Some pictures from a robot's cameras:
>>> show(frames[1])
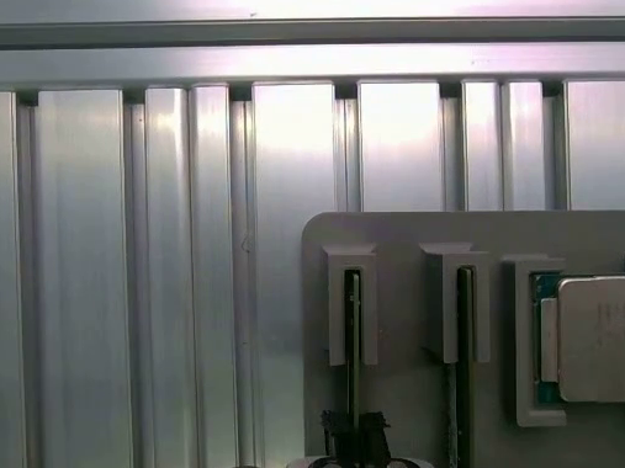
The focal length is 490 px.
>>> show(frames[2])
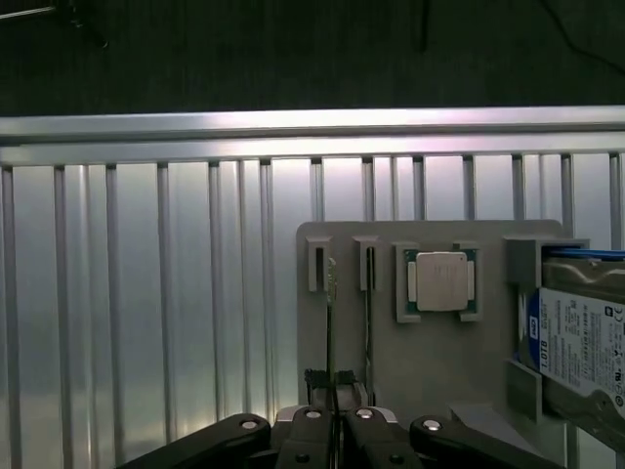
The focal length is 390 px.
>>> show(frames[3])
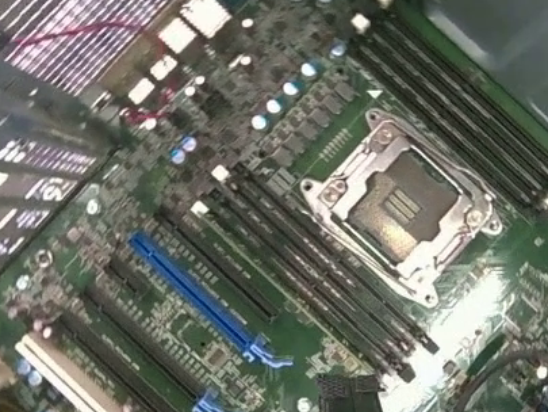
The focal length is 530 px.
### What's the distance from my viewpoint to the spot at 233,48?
31.1 cm

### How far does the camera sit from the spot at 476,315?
29.6 cm

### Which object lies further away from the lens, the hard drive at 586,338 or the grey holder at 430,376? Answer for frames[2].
the grey holder

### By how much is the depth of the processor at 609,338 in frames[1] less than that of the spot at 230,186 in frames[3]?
14.7 cm

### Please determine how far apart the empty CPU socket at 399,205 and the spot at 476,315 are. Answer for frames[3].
7.7 cm

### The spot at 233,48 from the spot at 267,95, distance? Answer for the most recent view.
3.4 cm

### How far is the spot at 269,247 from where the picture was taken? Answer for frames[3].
30.1 cm

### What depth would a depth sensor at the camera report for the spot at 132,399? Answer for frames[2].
29.6 cm

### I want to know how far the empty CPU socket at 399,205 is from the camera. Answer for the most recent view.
30.0 cm

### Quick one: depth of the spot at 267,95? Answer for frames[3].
31.0 cm

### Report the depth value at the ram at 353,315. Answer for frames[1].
15.2 cm

